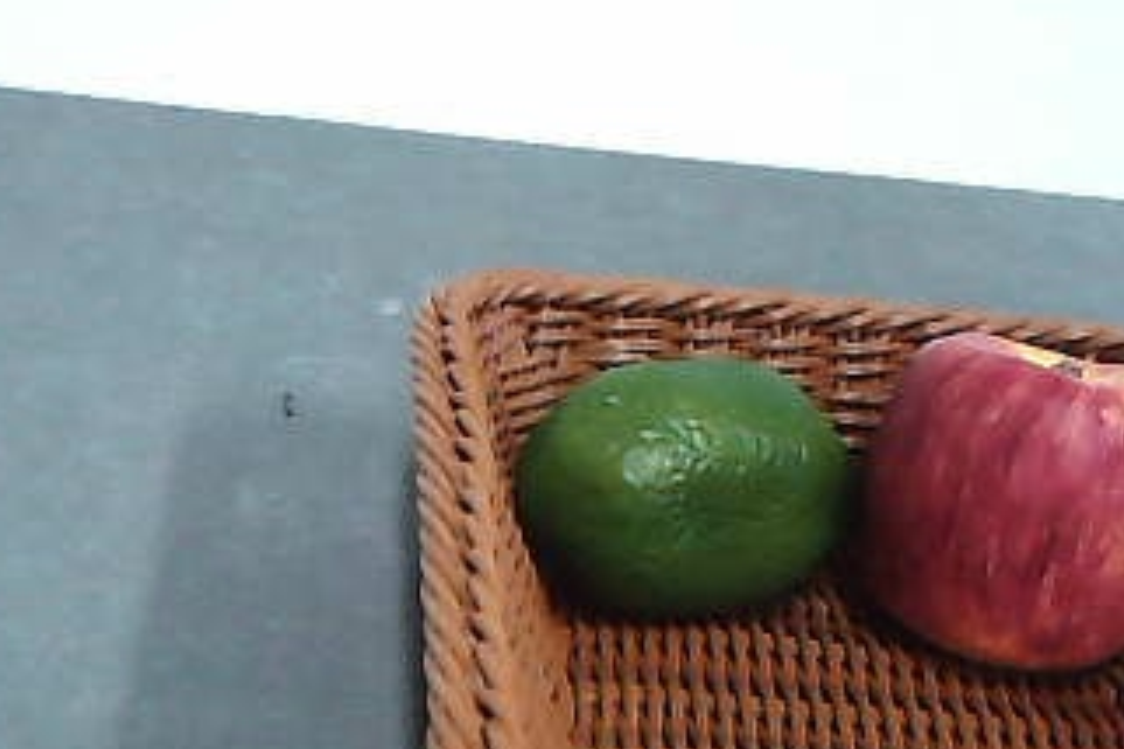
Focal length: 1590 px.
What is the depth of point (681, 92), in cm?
70.7
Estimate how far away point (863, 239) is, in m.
0.657
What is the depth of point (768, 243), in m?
0.641
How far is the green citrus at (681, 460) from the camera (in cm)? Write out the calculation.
Real size ~ 5.8 cm
Opposite edges: (672, 357), (696, 619)
Size in the image = sqrt((696 - 672)**2 + (619 - 357)**2) = 263 px
Depth = focal length * real size / size in the image = 1590 * 5.8 / 263 = 35.1 cm
